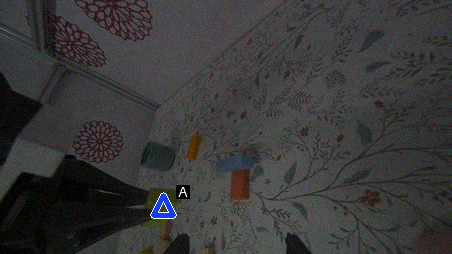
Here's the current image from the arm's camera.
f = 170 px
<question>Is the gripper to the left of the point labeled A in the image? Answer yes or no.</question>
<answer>No.</answer>
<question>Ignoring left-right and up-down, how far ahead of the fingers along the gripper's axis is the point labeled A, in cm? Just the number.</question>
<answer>7.5</answer>
